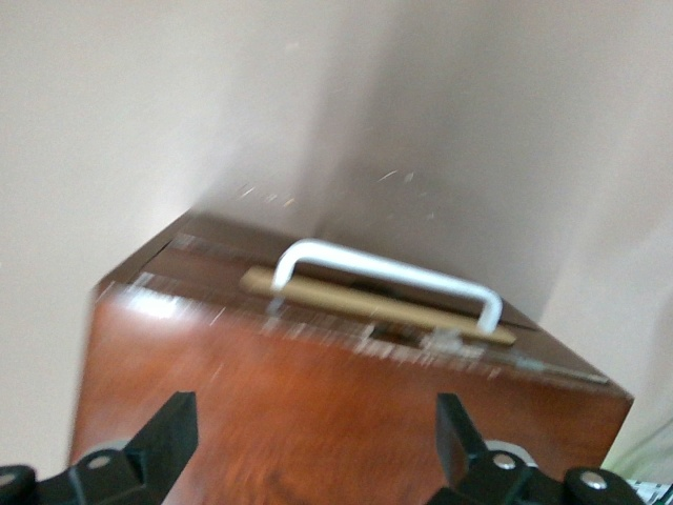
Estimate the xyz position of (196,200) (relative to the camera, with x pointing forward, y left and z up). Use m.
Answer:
(0.404, 0.143, 0.056)

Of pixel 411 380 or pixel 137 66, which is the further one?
pixel 137 66

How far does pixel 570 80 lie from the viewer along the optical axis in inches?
16.72

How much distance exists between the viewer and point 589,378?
28.4cm

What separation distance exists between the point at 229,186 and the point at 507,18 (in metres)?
0.322

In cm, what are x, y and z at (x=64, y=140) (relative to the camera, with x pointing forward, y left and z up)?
(37.2, 25.4, 10.7)

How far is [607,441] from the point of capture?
283mm

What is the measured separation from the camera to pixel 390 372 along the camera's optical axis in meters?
0.239

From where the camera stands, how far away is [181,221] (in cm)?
36.7

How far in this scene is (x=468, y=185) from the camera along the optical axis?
44.0 centimetres

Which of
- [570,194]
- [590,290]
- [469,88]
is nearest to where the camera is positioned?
[469,88]

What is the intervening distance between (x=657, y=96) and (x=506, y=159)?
182 mm

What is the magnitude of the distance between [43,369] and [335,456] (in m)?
0.361

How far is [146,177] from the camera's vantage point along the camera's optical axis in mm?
391

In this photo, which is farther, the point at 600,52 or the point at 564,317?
the point at 564,317

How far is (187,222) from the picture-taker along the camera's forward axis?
1.204 ft

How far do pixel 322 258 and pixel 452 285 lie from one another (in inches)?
3.96

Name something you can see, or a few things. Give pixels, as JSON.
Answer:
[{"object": "handle", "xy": [384, 276]}]
